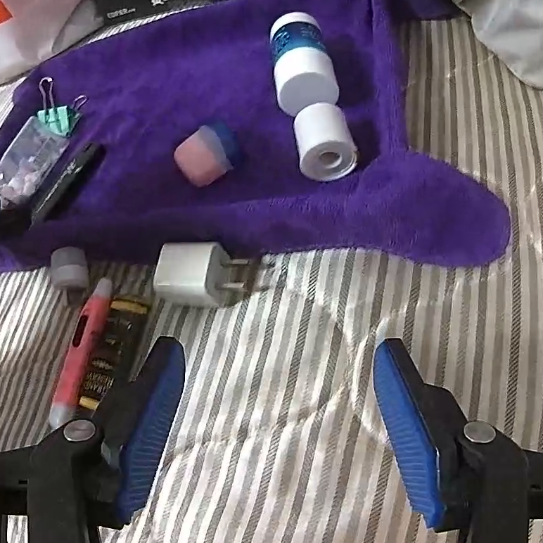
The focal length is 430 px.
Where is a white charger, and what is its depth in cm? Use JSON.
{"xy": [194, 273], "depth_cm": 19.7}
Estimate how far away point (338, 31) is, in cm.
29.2
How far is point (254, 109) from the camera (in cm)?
27.5
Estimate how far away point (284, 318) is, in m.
0.199
